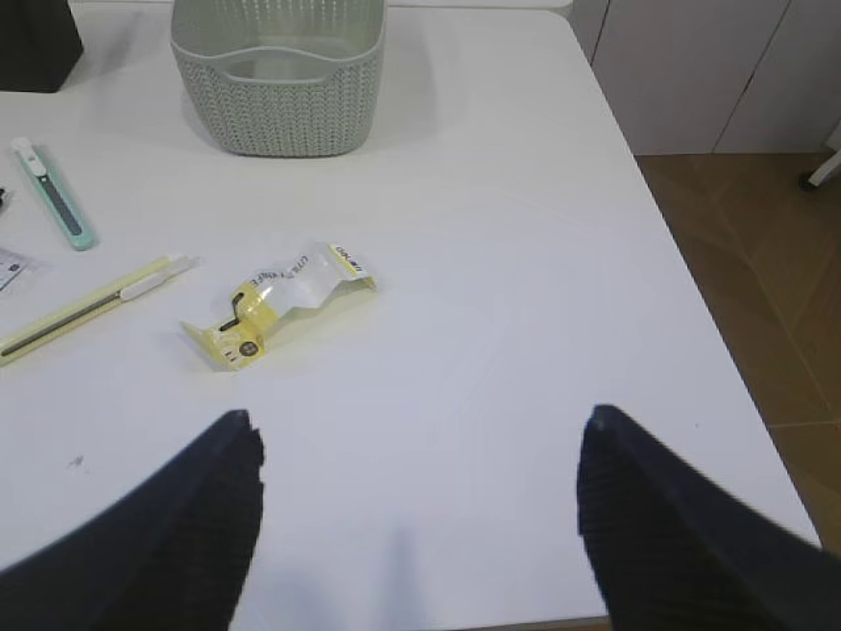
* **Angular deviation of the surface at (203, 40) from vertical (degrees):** 7
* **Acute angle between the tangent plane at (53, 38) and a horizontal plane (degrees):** 88
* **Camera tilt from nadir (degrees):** 37
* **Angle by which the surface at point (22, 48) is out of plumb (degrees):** 0
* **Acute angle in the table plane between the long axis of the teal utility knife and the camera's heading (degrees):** 42
